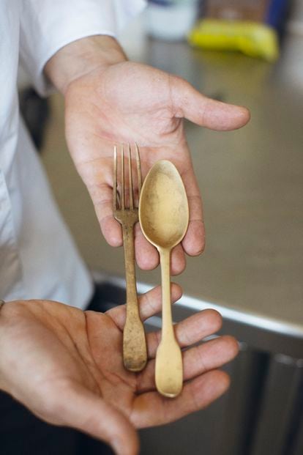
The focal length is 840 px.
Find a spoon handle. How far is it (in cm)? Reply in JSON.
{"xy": [168, 339], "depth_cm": 62.1}
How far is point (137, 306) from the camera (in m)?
0.639
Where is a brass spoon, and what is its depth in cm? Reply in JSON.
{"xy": [165, 237], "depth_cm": 67.6}
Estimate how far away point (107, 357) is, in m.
0.615
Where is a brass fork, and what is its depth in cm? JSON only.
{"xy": [128, 223], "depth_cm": 67.6}
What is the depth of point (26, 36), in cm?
76.7
